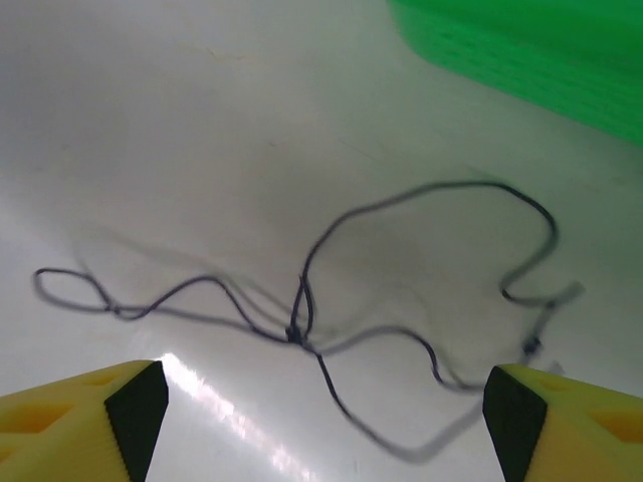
Prompt: Find the distance between pixel [60, 274] and the camera. Roughly is fine.
Response: 18 cm.

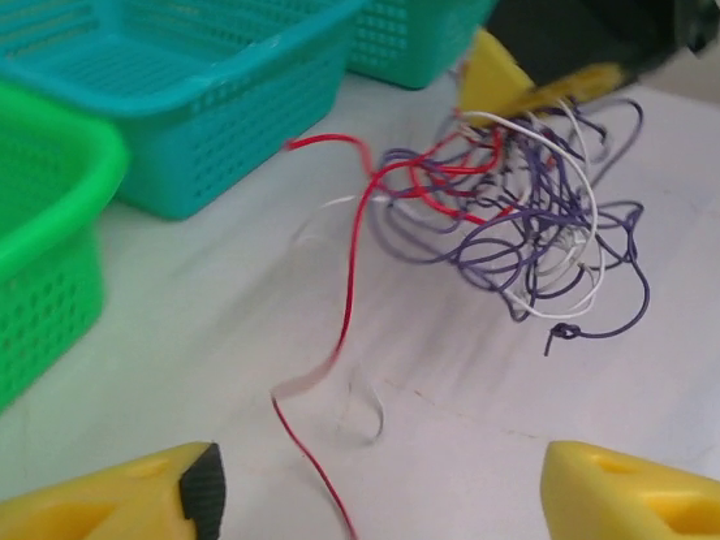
Prompt: Find the distance between pixel [63, 312] and the camera. Roughly is fine.
Response: 24 cm.

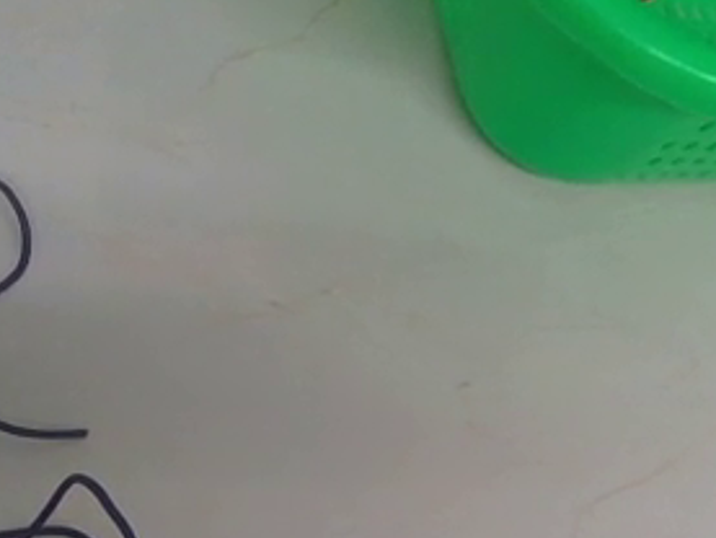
Prompt: Find the distance between pixel [420, 376] and the camera. Roughly is fine.
Response: 25 cm.

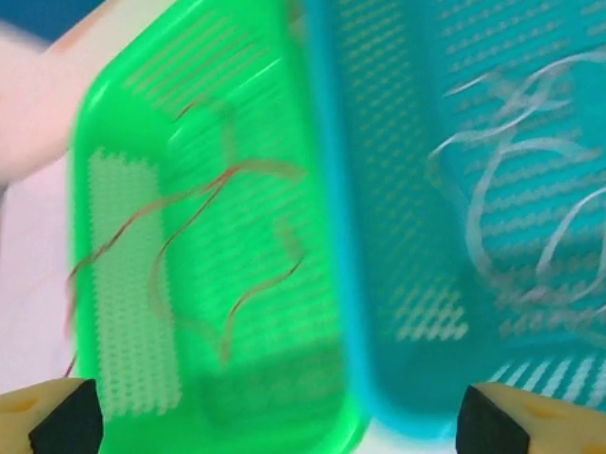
Prompt: Find the distance between pixel [416, 168] and the camera. Roughly is fine.
Response: 35 cm.

